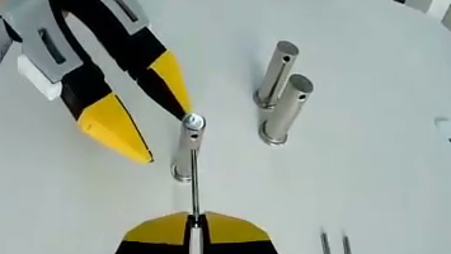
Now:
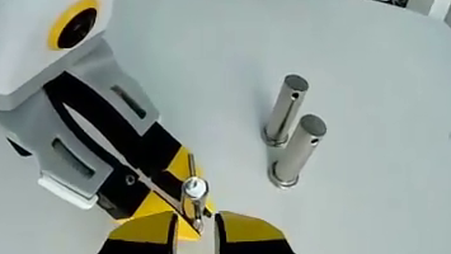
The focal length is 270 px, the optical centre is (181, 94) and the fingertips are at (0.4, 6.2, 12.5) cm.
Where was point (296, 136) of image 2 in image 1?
[285, 94]
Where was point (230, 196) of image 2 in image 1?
[223, 148]
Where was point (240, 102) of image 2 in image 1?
[235, 67]
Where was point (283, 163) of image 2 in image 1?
[273, 121]
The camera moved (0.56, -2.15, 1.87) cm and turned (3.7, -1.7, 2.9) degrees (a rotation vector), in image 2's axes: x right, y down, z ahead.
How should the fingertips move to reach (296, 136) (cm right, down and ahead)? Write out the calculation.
Match in image 1: (285, 94)
Lens distortion: too large to triangulate
Estimated depth ≈ 16.8 cm
Right of the camera ≈ 7.7 cm
Down from the camera ≈ 2.8 cm
Offset = (right, down, depth) - fingertips = (7.7, 2.8, 16.8) - (0.4, 6.2, 12.5) = (7.3, -3.4, 4.3) cm
If I closed now, would that point be between the fingertips? no
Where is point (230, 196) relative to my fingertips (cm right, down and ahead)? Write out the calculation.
Match in image 1: (223, 148)
Lens distortion: too large to triangulate
Estimated depth ≈ 19.3 cm
Right of the camera ≈ 3.7 cm
Down from the camera ≈ 7.8 cm
Offset = (right, down, depth) - fingertips = (3.7, 7.8, 19.3) - (0.4, 6.2, 12.5) = (3.3, 1.6, 6.8) cm
If I closed now, would that point be between the fingertips? no
